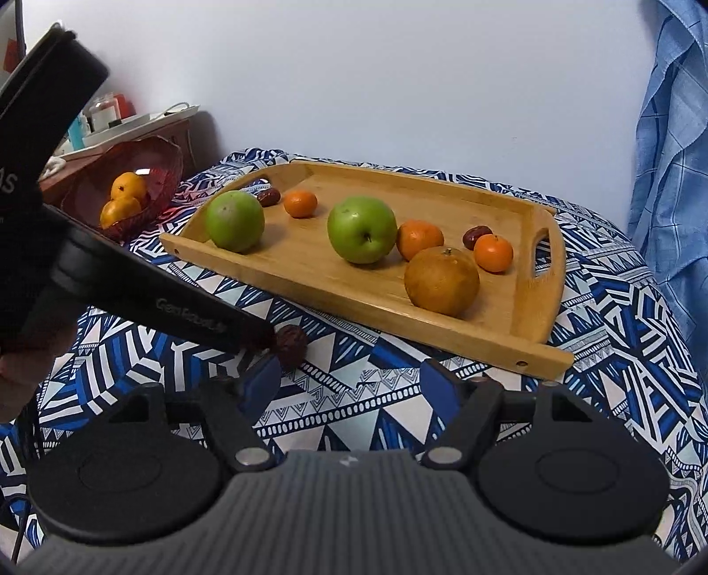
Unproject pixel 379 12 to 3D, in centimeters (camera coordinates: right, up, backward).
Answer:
(5.2, 47.6, -43.7)

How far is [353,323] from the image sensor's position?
23.7 cm

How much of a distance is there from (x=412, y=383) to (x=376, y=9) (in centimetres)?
59.6

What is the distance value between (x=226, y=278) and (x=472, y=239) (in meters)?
0.23

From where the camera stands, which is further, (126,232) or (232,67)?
(232,67)

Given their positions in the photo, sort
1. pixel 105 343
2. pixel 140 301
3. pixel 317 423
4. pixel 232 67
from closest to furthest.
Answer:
1. pixel 140 301
2. pixel 317 423
3. pixel 105 343
4. pixel 232 67

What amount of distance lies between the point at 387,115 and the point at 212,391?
23.29 inches

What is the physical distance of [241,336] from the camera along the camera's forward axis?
0.15m

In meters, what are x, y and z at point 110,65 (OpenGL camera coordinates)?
(-0.763, 0.691, -0.665)

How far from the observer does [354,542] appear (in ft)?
0.12

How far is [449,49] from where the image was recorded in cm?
44.1

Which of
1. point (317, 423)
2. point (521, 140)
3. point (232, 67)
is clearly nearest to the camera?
point (317, 423)

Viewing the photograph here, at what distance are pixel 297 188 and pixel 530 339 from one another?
13.67 inches

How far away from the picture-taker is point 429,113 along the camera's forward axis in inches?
20.74

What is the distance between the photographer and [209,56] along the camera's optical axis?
0.59 m

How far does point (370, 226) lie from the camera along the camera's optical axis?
0.25m

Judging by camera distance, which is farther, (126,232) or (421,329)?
(126,232)

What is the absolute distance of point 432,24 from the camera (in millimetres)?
422

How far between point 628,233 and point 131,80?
1.31 metres

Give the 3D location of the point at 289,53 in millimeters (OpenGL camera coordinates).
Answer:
(-122, 456, -538)

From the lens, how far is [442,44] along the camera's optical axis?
439 millimetres

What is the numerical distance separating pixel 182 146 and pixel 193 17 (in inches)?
13.24

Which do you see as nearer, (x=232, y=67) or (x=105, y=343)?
(x=105, y=343)
